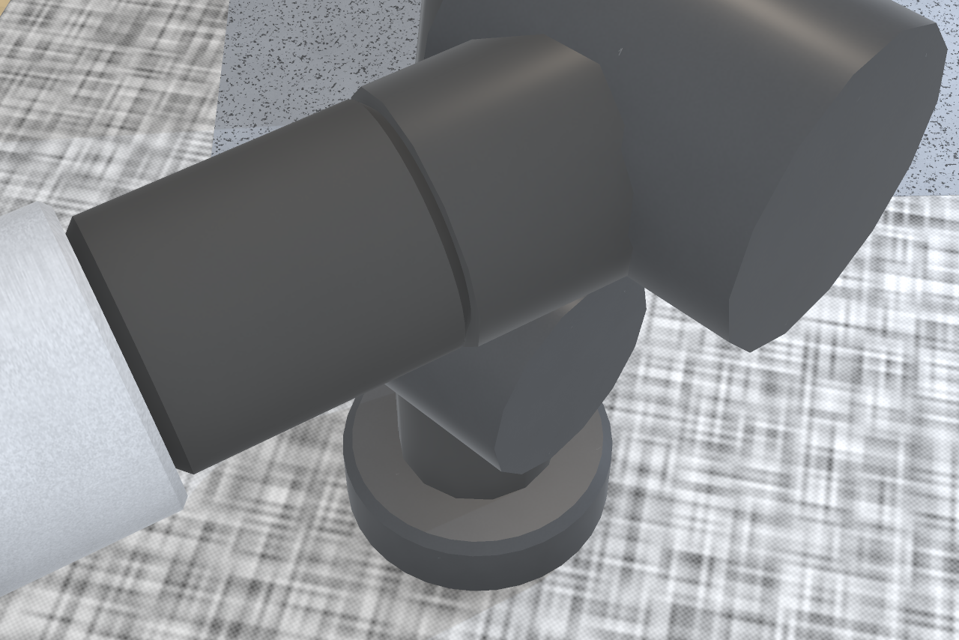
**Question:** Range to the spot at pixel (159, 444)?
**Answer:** 299 mm

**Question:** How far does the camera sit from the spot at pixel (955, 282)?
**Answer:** 710 mm

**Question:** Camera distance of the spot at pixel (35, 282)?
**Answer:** 292 mm

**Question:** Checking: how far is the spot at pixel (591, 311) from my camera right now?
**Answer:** 514 mm

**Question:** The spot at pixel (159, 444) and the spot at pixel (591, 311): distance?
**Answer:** 239 mm

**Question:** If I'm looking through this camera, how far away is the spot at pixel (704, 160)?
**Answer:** 311 mm

